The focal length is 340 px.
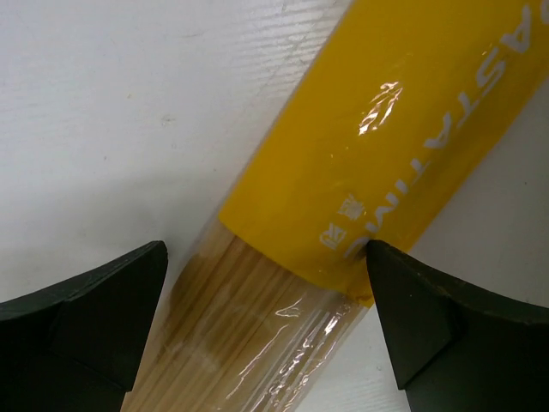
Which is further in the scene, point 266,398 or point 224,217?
point 266,398

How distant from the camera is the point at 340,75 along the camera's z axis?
5.06 inches

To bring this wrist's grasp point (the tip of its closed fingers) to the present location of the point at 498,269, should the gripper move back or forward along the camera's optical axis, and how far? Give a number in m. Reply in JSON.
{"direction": "forward", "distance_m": 0.027}

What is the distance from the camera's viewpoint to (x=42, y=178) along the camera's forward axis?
0.456 ft

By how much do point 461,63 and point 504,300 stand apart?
3.47 inches

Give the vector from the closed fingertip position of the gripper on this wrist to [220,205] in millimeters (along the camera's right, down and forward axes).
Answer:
(-19, -19, 1)

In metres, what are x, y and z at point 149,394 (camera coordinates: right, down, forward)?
(-0.062, 0.090, 0.162)

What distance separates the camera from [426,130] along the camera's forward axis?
129 mm

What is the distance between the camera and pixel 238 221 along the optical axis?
0.141 meters

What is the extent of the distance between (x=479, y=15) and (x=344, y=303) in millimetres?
127

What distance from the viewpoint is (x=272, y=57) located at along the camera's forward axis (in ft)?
0.458

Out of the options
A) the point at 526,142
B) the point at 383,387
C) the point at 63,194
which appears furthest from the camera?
the point at 383,387

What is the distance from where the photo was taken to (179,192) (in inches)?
5.80

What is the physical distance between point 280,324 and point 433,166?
9.6 cm

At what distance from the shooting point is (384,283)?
0.127 m

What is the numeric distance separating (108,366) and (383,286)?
0.321ft

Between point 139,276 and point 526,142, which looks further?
point 526,142

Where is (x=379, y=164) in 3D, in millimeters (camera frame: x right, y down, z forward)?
(40, -18, 131)

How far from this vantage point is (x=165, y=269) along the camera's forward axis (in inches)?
5.94

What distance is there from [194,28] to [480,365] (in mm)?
145

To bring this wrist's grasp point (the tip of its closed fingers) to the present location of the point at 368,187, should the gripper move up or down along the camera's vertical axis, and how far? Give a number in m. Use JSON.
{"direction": "up", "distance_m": 0.025}

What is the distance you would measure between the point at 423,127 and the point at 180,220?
10.8 centimetres

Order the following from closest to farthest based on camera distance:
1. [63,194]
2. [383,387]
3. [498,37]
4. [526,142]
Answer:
[498,37] < [63,194] < [526,142] < [383,387]

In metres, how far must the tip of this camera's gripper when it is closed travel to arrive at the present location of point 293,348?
0.053

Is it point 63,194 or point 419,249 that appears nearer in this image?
point 63,194

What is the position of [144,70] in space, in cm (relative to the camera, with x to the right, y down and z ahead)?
(-5.4, -5.7, 13.5)

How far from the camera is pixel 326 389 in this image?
0.180 metres
